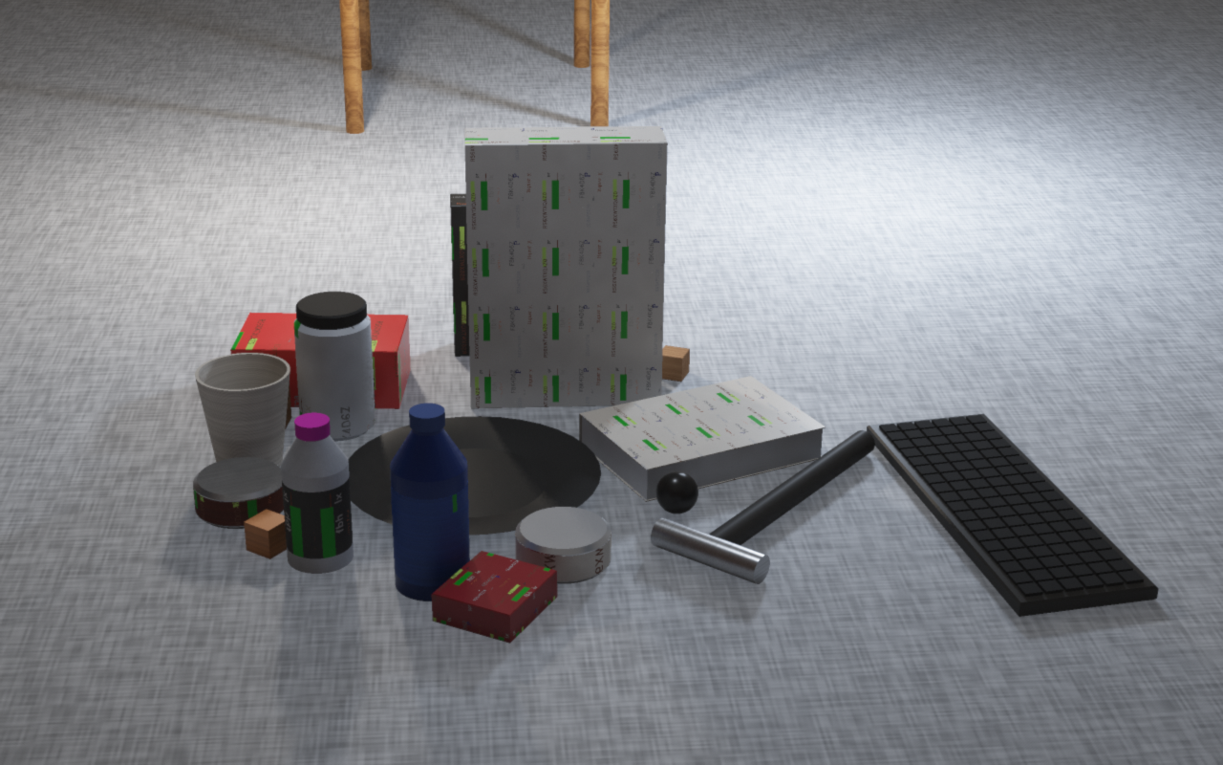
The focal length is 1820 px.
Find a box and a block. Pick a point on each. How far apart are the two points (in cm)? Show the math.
Box: pixel (565, 265), depth: about 185.6 cm
Block: pixel (266, 534), depth: about 161.6 cm
Difference in the image plane: about 36.2 cm
Depth difference = 185.6 - 161.6 = 24.0 cm
Total distance = sqrt(difference in the image plane^2 + depth difference^2) = sqrt(36.2^2 + 24.0^2) = 43.4 cm
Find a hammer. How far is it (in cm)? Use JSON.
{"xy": [759, 515], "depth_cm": 166.3}
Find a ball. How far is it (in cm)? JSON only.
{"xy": [676, 492], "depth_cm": 168.7}
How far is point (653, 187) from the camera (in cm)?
182.9
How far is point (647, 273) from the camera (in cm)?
186.7
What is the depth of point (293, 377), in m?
1.899
